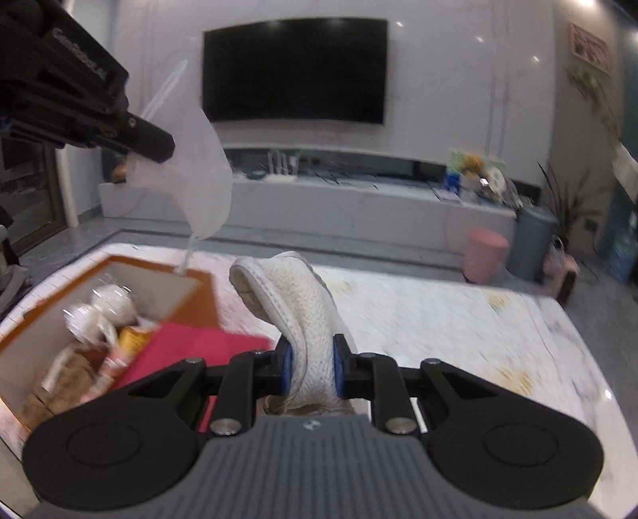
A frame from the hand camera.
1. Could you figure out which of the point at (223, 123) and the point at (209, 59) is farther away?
the point at (223, 123)
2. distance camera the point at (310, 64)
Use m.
roughly 1.44 m
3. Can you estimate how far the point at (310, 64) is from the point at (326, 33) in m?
roughly 0.22 m
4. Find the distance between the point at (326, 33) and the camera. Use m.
roughly 1.33 m
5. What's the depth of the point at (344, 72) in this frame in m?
roughly 1.43 m
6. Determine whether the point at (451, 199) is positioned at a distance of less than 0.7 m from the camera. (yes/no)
no
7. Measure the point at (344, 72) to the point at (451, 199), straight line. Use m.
roughly 0.96 m
